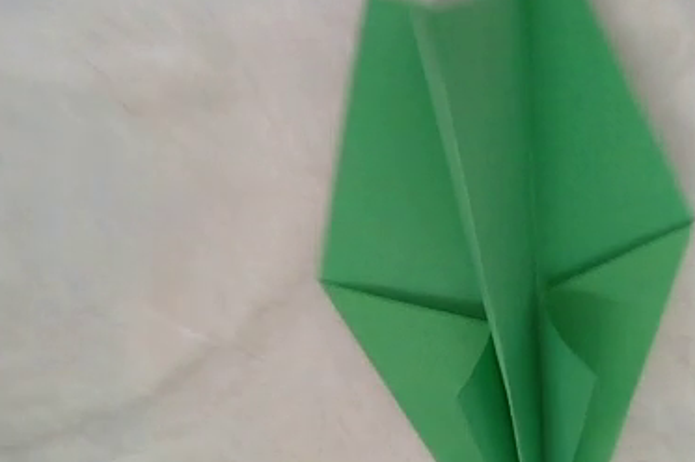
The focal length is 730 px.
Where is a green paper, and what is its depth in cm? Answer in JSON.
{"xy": [511, 218], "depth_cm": 22.2}
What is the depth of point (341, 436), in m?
0.257
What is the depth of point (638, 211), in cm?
22.5
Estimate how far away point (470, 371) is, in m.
0.227
